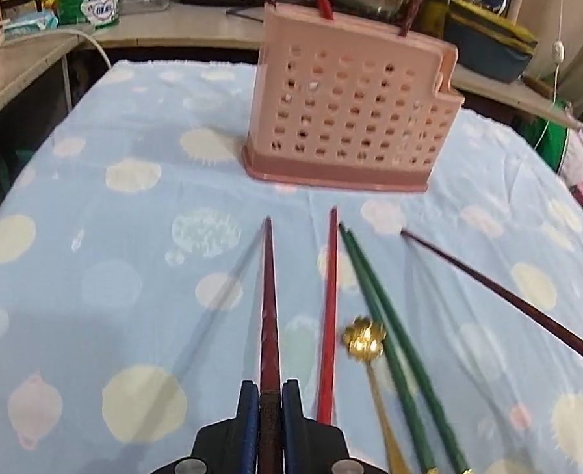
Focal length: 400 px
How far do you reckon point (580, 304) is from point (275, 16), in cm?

36.9

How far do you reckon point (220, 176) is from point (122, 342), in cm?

17.4

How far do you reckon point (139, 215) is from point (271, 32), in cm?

17.0

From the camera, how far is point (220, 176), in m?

0.339

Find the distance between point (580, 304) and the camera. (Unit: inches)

12.3

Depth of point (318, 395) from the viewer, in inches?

8.3

